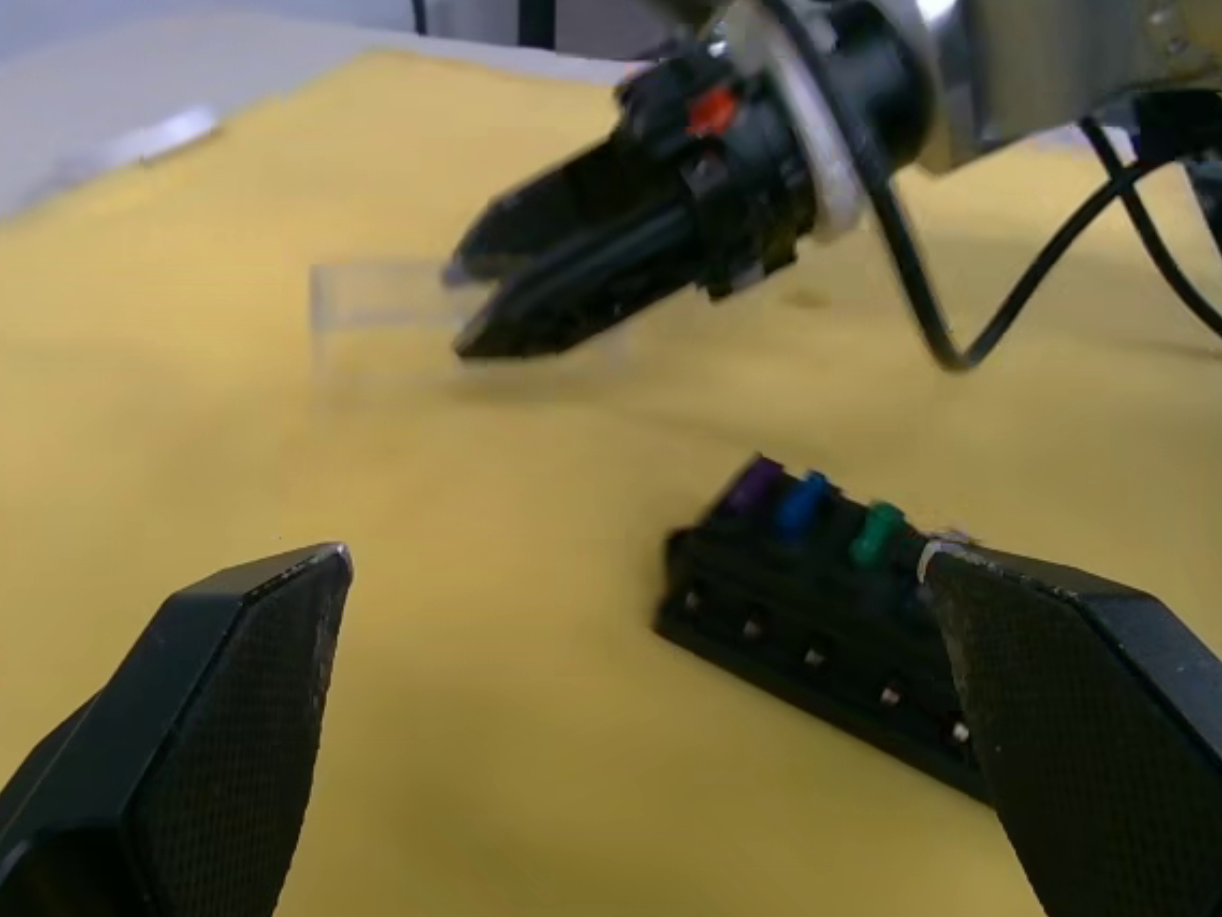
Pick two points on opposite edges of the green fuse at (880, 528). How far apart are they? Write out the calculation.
Physical size ≈ 1.6 cm
Opposite edges: (859, 567), (892, 507)
Size in pixels = √((892 − 859)² + (567 − 507)²) = 68 px
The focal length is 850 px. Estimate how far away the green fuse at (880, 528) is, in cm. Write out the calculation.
Depth = focal length × physical size ÷ size in pixels = 850 × 1.6 ÷ 68 = 20.0 cm
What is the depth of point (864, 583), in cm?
18.5
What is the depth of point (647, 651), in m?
0.21
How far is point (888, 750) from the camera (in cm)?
18.3
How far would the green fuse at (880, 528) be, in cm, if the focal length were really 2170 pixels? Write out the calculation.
Depth = focal length × physical size ÷ size in pixels = 2170 × 1.6 ÷ 68 = 51.1 cm
